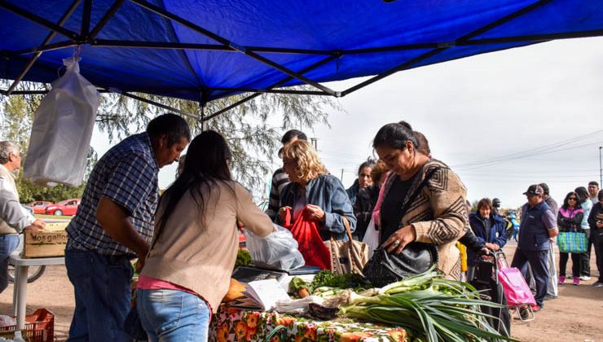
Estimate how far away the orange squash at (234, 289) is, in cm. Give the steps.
Edges: (234, 278), (225, 301)
True span ~ 12.2 cm
Apparent span = sqrt((234 - 225)**2 + (301 - 278)**2) = 25 px
Focal length ~ 510 px
Distance from the camera = focal length * true span / apparent span = 510 * 12.2 / 25 = 248.9 cm
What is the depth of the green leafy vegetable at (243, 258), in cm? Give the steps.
Edges: (242, 249), (242, 266)
True span ~ 11.8 cm
Apparent span = 266 - 249 = 17 px
Distance from the camera = focal length * true span / apparent span = 510 * 11.8 / 17 = 354.0 cm
